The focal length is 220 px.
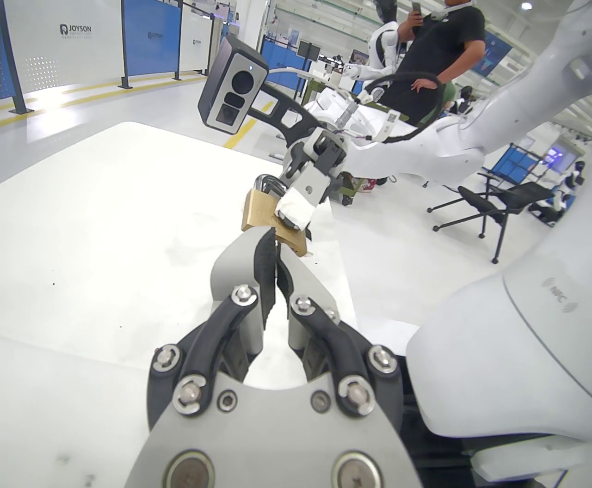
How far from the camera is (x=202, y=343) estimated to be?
71 millimetres

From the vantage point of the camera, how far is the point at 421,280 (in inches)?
62.82

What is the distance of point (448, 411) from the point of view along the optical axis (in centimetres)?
25.3

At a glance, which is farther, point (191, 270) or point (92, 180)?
point (92, 180)

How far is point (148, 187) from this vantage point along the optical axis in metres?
0.407

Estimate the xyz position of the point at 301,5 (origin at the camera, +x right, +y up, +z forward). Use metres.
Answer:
(0.419, 4.766, 4.033)

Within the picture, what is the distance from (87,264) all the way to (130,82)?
360.1 centimetres

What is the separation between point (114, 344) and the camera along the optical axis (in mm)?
214

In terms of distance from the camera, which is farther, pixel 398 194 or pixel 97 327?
pixel 398 194

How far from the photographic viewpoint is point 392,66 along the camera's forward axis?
6.006 ft

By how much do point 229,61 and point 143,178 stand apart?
34.9cm

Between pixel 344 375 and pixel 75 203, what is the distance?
1.447ft

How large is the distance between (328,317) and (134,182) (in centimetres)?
45.9

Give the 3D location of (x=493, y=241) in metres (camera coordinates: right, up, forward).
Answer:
(2.692, 0.060, 2.650)

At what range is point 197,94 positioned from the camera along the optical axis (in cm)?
329.3

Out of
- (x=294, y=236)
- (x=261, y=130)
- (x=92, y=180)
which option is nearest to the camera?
(x=294, y=236)

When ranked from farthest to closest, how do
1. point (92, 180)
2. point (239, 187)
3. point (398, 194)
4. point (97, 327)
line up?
1. point (398, 194)
2. point (239, 187)
3. point (92, 180)
4. point (97, 327)

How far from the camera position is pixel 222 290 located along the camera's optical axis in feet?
0.315

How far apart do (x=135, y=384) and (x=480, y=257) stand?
9.840 ft

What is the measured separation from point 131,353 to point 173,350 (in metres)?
0.193

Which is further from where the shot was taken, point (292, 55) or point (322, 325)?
point (292, 55)

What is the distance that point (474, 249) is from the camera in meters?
2.301

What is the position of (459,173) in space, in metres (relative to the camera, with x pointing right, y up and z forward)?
(0.355, 0.144, 0.421)
